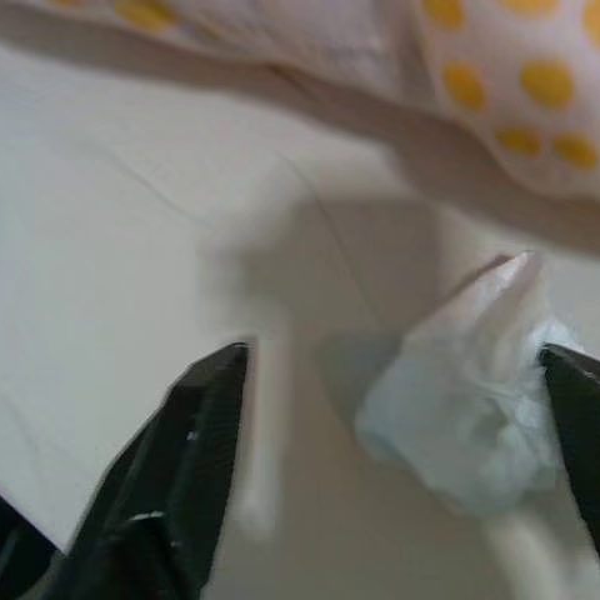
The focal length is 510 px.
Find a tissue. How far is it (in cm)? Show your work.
Pixel: (473, 386)
Edges: (425, 486), (549, 306)
Size in pixels = √((549 − 425)² + (486 − 306)²) = 219 px
Physical size ≈ 4.7 cm
Depth = focal length × physical size ÷ size in pixels = 510 × 4.7 ÷ 219 = 10.9 cm
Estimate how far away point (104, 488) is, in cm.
7.1
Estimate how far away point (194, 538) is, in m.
0.074
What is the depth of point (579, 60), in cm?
8.3
